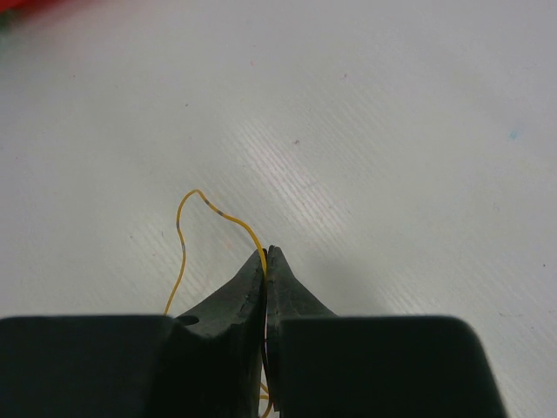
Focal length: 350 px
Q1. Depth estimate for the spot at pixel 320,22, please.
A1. 0.217 m

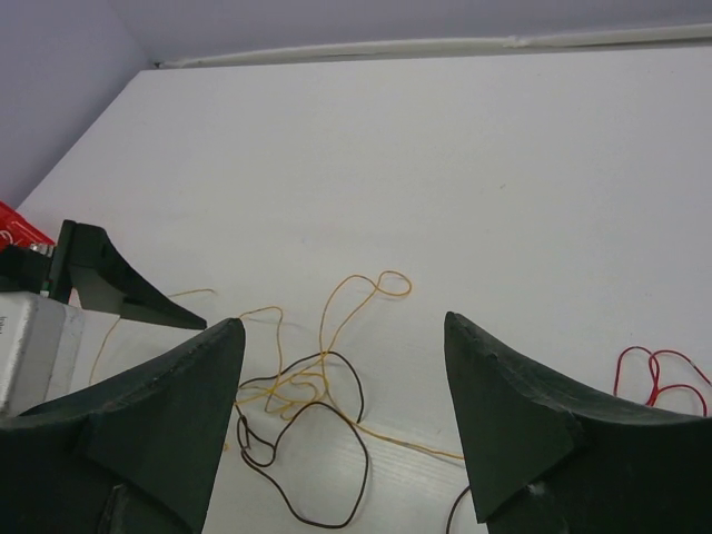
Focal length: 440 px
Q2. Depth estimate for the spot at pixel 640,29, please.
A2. 0.447 m

